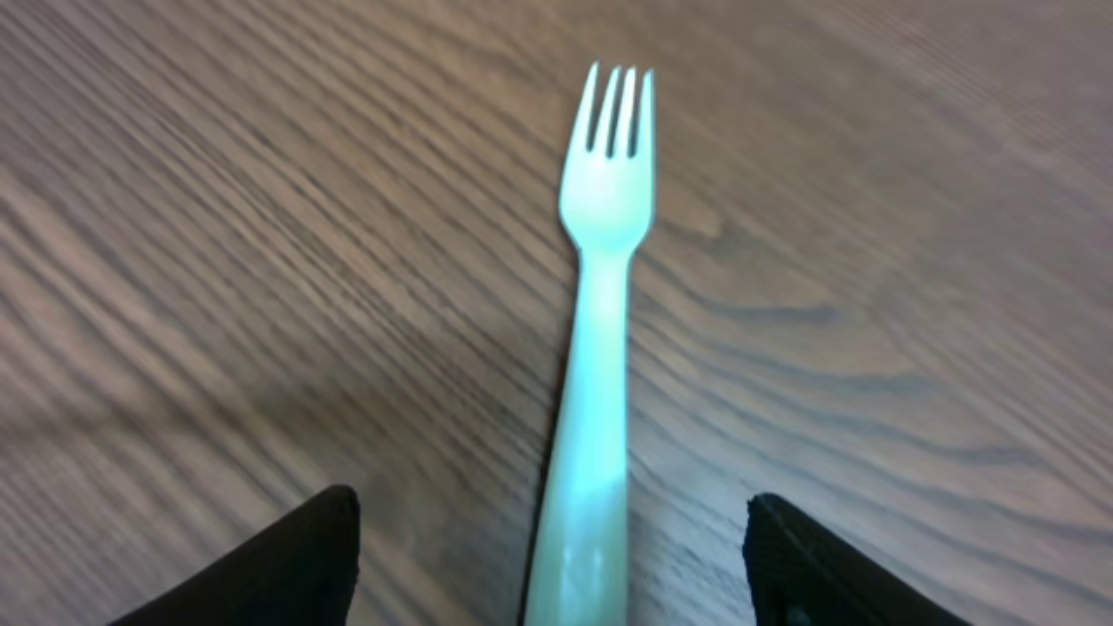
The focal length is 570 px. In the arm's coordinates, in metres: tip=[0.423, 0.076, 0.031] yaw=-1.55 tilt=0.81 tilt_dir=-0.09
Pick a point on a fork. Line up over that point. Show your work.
Fork: at (578, 572)
Going straight down, the gripper lands at: (534, 516)
Gap right in the image ≈ 0.010 m
Gap up in the image ≈ -0.012 m
Image right, in the arm's axes = (cos(yaw), sin(yaw)) = (cos(-1.55), sin(-1.55)) = (0.021, -1.000)
Image up, in the arm's axes = (-sin(yaw), cos(yaw)) = (1.000, 0.021)
Move = gap right × image right + gap up × image up = 0.010 × (0.021, -1.000) + (-0.012) × (1.000, 0.021) = (-0.012, -0.010) m
New position = tip + move = (0.423, 0.076) + (-0.012, -0.010) = (0.411, 0.066) m
Length of the move = √((-0.012)² + (-0.010)²) = 0.016 m
Lined up already (within 0.02 m)? 0.016 < 0.02, so yes
